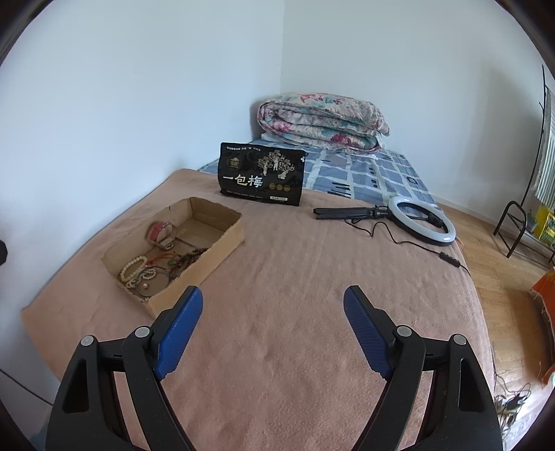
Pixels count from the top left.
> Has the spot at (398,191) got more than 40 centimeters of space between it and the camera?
Yes
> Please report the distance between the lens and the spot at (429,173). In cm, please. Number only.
132.6
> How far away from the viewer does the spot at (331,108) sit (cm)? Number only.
95.0
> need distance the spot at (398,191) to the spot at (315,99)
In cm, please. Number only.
64.7
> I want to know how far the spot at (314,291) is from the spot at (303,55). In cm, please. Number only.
162.2
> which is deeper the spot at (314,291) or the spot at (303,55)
spot at (303,55)
